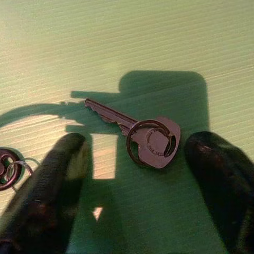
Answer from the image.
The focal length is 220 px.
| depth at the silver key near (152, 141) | 10.3 centimetres |
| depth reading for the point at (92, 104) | 10.9 centimetres |
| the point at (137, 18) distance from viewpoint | 12.5 centimetres |
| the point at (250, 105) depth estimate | 11.9 centimetres |
